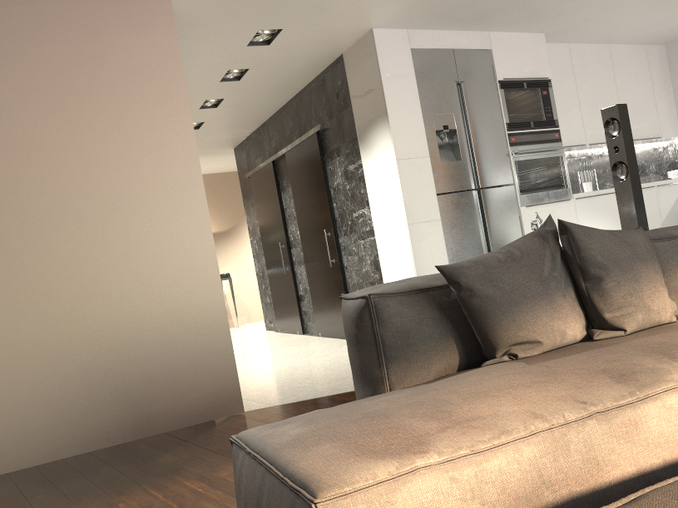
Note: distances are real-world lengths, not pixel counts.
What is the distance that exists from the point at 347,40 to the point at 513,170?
1.79 metres

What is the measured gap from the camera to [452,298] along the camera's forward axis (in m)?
2.25

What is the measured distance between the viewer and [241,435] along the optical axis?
194 centimetres

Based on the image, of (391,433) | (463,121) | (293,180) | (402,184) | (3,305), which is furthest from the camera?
(293,180)

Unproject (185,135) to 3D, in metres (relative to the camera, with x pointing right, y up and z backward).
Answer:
(-0.90, 0.70, -4.37)

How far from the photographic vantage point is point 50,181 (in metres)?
4.10

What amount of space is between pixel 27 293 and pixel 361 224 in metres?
3.08

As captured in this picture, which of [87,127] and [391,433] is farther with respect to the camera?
[87,127]

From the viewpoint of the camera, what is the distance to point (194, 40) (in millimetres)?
5274

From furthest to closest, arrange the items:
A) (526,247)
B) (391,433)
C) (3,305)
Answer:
(3,305) → (526,247) → (391,433)

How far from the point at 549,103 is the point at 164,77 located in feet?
12.1

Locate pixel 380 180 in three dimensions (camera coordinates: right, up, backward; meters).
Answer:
(0.34, 0.60, -5.94)

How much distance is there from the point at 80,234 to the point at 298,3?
2059 mm

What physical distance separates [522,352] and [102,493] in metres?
1.99

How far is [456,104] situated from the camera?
5981mm

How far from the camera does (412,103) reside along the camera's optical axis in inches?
227

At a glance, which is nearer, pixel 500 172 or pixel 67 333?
pixel 67 333

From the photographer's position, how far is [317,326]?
310 inches

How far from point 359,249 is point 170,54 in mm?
2724

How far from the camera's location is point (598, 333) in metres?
2.12

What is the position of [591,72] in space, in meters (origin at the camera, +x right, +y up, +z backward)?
(2.55, 1.84, -7.24)

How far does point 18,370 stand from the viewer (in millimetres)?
3980

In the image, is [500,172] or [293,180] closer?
[500,172]
